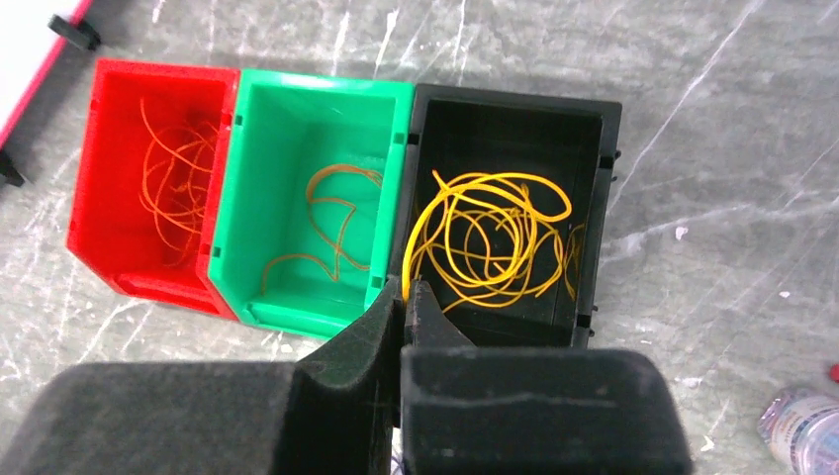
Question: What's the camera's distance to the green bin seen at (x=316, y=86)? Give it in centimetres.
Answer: 27.2 centimetres

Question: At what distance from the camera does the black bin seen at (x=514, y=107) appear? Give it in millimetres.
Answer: 248 millimetres

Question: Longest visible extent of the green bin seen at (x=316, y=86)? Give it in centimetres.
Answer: 18.3 centimetres

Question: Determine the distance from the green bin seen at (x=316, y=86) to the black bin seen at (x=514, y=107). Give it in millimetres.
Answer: 126 millimetres

